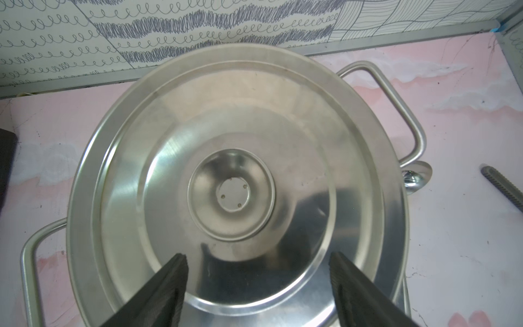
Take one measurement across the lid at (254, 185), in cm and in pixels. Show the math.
True size ≈ 26.5 cm
Edge pixels: (73, 184), (403, 186)
Apparent size = √((403 − 73)² + (186 − 184)²) = 330 px
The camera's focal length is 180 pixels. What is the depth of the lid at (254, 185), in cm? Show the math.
Depth = focal length × true size ÷ apparent size = 180 × 26.5 ÷ 330 = 14.5 cm
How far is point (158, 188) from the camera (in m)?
0.139
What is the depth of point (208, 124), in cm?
14.4
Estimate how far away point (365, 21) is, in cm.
35.9
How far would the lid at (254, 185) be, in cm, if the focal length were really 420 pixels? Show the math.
Depth = focal length × true size ÷ apparent size = 420 × 26.5 ÷ 330 = 33.7 cm
